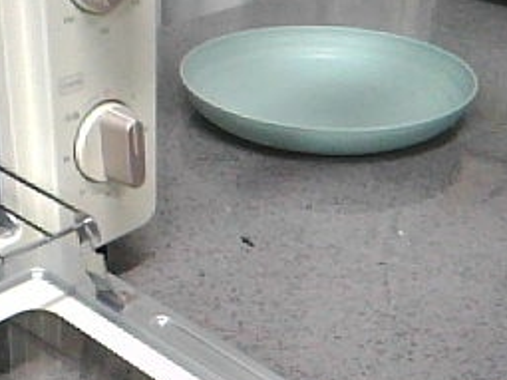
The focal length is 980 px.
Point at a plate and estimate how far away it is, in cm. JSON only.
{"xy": [338, 92], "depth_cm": 67.0}
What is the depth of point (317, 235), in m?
0.515
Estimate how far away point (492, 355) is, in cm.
42.3
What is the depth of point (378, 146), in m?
0.590
